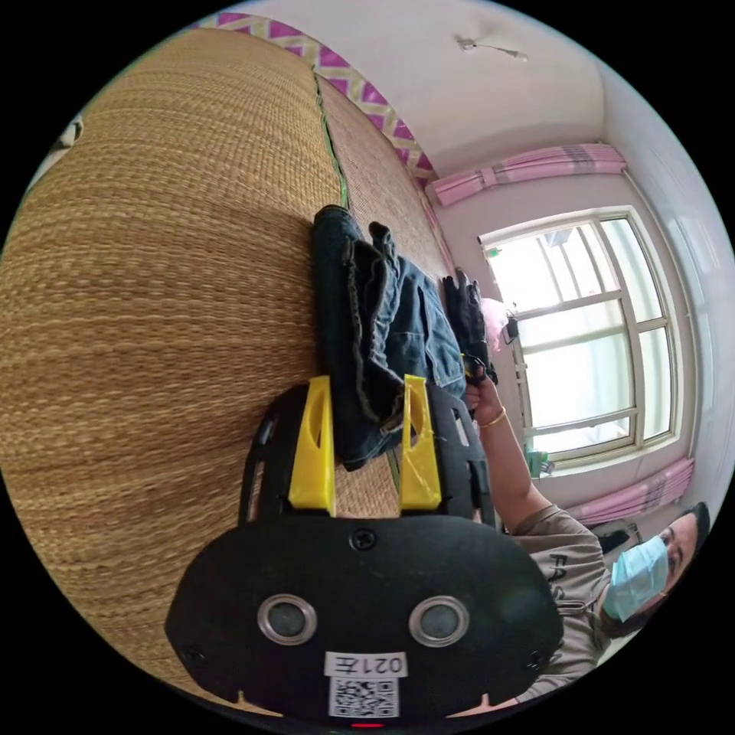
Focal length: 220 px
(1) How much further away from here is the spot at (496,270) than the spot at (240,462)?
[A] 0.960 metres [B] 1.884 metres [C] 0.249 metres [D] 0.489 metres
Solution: [B] 1.884 metres
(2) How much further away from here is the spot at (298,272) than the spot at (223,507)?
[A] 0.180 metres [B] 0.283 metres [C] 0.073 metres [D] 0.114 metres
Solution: [D] 0.114 metres
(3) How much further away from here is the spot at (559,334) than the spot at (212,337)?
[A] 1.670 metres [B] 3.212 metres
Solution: [A] 1.670 metres
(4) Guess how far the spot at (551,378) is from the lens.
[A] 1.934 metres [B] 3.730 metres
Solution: [A] 1.934 metres
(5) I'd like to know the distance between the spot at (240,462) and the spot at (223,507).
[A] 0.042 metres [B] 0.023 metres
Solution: [A] 0.042 metres
